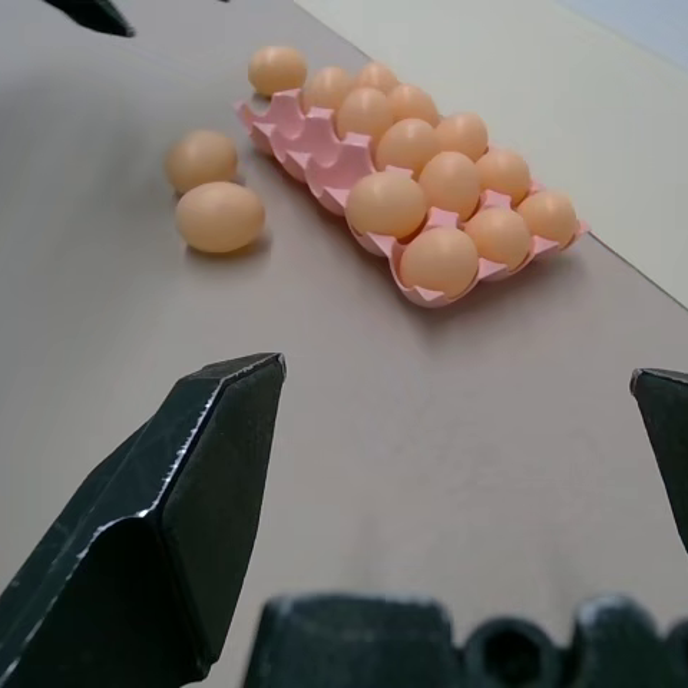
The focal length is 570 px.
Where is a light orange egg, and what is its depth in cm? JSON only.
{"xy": [384, 204], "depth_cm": 30.5}
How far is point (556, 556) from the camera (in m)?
0.22
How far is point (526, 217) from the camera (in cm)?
34.0
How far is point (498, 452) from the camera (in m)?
0.25
